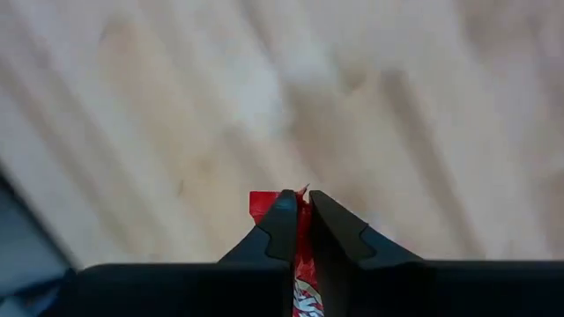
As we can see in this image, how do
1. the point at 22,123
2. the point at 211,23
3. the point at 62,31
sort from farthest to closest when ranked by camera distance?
the point at 22,123, the point at 62,31, the point at 211,23

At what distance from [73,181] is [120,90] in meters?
0.12

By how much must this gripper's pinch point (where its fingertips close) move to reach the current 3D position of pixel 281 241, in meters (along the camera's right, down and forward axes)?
(-0.011, 0.001, -0.042)

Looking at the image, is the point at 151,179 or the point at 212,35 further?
the point at 151,179

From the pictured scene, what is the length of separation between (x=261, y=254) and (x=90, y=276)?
1.34 inches

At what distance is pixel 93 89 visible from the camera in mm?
264

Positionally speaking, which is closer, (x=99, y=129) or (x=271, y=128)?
(x=271, y=128)

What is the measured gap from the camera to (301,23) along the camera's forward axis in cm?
21.3

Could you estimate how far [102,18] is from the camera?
24.2 cm

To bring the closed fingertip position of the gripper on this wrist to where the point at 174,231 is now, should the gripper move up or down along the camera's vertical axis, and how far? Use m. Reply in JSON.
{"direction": "down", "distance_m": 0.055}

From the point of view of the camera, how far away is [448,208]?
0.23 meters

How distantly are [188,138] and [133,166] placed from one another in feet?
0.23

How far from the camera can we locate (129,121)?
0.875 feet

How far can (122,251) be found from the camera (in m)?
0.32

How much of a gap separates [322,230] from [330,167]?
0.531 feet

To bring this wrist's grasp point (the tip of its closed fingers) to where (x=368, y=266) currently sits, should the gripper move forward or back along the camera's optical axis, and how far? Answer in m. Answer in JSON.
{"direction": "back", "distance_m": 0.052}

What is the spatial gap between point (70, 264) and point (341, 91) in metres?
0.37

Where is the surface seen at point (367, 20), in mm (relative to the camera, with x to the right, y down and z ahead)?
(62, -100, 205)

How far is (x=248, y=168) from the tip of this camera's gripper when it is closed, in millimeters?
154

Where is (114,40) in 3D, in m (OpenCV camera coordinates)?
(-0.145, -0.103, 0.246)

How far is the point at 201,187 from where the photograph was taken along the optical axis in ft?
0.90

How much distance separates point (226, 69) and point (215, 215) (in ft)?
0.45

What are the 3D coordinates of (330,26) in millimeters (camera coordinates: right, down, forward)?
(36, -98, 210)

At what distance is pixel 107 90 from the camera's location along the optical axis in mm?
261

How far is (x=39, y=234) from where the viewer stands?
13.13 inches

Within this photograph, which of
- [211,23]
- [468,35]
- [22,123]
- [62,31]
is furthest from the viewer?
[22,123]

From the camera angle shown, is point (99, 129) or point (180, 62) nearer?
point (180, 62)
